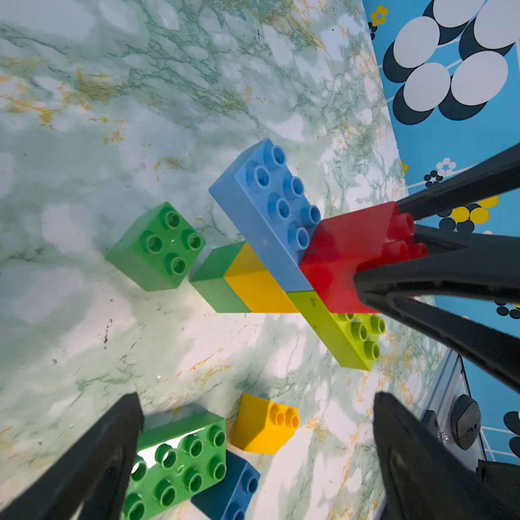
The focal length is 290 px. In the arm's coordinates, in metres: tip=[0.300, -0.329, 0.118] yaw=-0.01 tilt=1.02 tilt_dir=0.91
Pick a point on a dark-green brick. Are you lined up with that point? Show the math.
Dark-green brick: pixel (213, 279)
Where the gripper would land, going straight down: (126, 377)
Offset right in the image ≈ 0.035 m
Offset up in the image ≈ 0.053 m
Image right, in the arm's axes = (cos(yaw), sin(yaw)) = (cos(-0.01), sin(-0.01)) = (1.000, -0.010)
Image up, in the arm's axes = (-sin(yaw), cos(yaw)) = (0.010, 1.000)
Move = offset right × image right + offset up × image up = 0.035 × (1.000, -0.010) + 0.053 × (0.010, 1.000) = (0.036, 0.053) m
Goal = tip + move = (0.300, -0.329) + (0.036, 0.053) = (0.336, -0.276) m
Distance to move = √(0.036² + 0.053²) = 0.064 m
Lined up (within 0.02 m)? 0.064 ≥ 0.02, so no
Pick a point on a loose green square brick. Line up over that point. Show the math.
Loose green square brick: pixel (157, 247)
Where the gripper would land, going straight down: (126, 377)
Offset right in the image ≈ -0.009 m, after correcting for the viewing angle (in raw pixels, the point is right of the landing spot)
Offset up in the image ≈ 0.062 m
Image right, in the arm's axes = (cos(yaw), sin(yaw)) = (cos(-0.01), sin(-0.01)) = (1.000, -0.010)
Image up, in the arm's axes = (-sin(yaw), cos(yaw)) = (0.010, 1.000)
Move = offset right × image right + offset up × image up = -0.009 × (1.000, -0.010) + 0.062 × (0.010, 1.000) = (-0.008, 0.062) m
Goal = tip + move = (0.300, -0.329) + (-0.008, 0.062) = (0.292, -0.267) m
Distance to move = √((-0.008)² + 0.062²) = 0.063 m
Lined up already (within 0.02 m)? 0.063 ≥ 0.02, so no
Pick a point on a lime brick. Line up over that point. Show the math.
Lime brick: pixel (349, 333)
Where the gripper would land, going straight down: (126, 377)
Offset right in the image ≈ 0.071 m
Offset up in the image ≈ 0.022 m
Image right, in the arm's axes = (cos(yaw), sin(yaw)) = (cos(-0.01), sin(-0.01)) = (1.000, -0.010)
Image up, in the arm's axes = (-sin(yaw), cos(yaw)) = (0.010, 1.000)
Move = offset right × image right + offset up × image up = 0.071 × (1.000, -0.010) + 0.022 × (0.010, 1.000) = (0.071, 0.021) m
Goal = tip + move = (0.300, -0.329) + (0.071, 0.021) = (0.371, -0.308) m
Distance to move = √(0.071² + 0.021²) = 0.074 m
Lined up already (within 0.02 m)? 0.074 ≥ 0.02, so no
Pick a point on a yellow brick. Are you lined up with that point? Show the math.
Yellow brick: pixel (254, 283)
Where the gripper would land, going straight down: (126, 377)
Offset right in the image ≈ 0.040 m
Offset up in the image ≈ 0.047 m
Image right, in the arm's axes = (cos(yaw), sin(yaw)) = (cos(-0.01), sin(-0.01)) = (1.000, -0.010)
Image up, in the arm's axes = (-sin(yaw), cos(yaw)) = (0.010, 1.000)
Move = offset right × image right + offset up × image up = 0.040 × (1.000, -0.010) + 0.047 × (0.010, 1.000) = (0.040, 0.047) m
Goal = tip + move = (0.300, -0.329) + (0.040, 0.047) = (0.340, -0.282) m
Distance to move = √(0.040² + 0.047²) = 0.062 m
Lined up (within 0.02 m)? 0.062 ≥ 0.02, so no
